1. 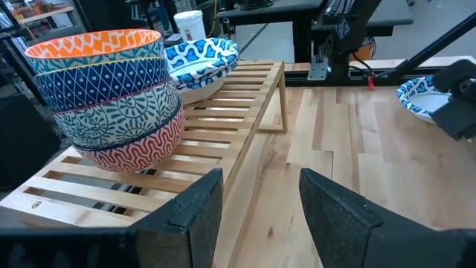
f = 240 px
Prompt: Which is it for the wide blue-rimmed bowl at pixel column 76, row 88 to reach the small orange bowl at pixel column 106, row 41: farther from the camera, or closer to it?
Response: farther

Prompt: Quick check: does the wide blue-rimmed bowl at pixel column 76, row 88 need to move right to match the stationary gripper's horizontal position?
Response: yes

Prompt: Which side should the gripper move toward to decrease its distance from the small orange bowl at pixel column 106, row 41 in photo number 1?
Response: left

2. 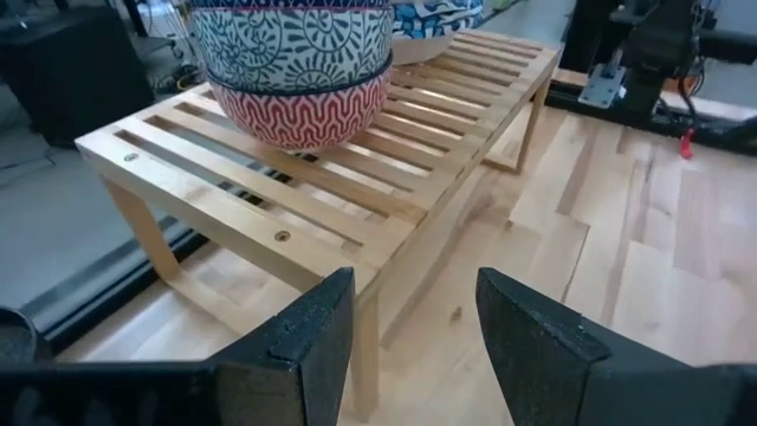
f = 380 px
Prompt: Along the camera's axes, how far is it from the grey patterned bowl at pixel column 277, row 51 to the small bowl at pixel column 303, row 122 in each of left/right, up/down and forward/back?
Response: 0.007 m to the right, 0.028 m down, 0.031 m forward

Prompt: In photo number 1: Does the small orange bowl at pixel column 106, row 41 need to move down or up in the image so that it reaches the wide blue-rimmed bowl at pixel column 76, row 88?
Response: down

